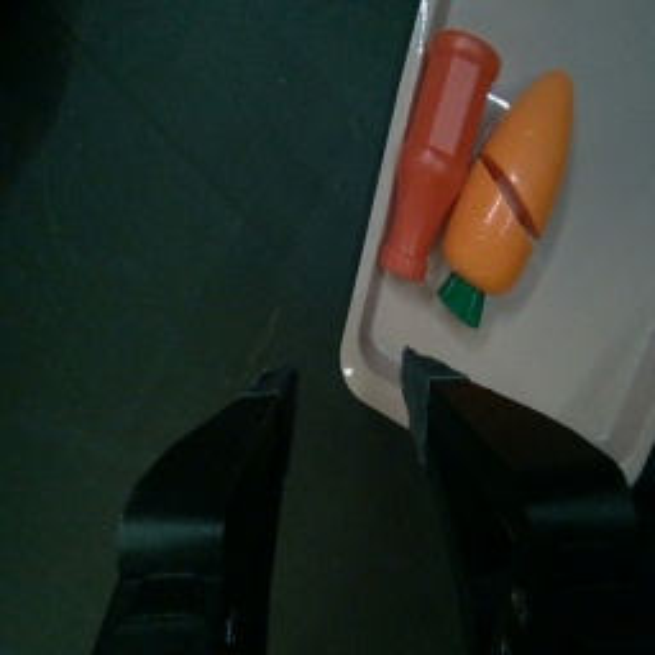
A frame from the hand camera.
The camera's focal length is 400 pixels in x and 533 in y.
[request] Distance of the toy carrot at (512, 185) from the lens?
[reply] 159 mm
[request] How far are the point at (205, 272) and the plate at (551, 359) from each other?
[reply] 175 mm
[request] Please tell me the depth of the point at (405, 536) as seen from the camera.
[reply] 213 mm
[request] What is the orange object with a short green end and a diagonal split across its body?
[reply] It is a toy carrot.
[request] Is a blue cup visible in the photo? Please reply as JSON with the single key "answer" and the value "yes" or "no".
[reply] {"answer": "no"}
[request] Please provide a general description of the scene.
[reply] A pale tray with rounded corners rests on a dark green surface and holds a toy carrot beside a reddish, handle-shaped object. Two black gripper fingers extend into view from the bottom, with one of them overlapping the edge of the tray.
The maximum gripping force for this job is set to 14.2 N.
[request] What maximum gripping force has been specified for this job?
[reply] The maximum gripping force specified is 14.2 N.
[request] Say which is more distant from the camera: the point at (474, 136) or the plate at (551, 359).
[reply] The plate at (551, 359)
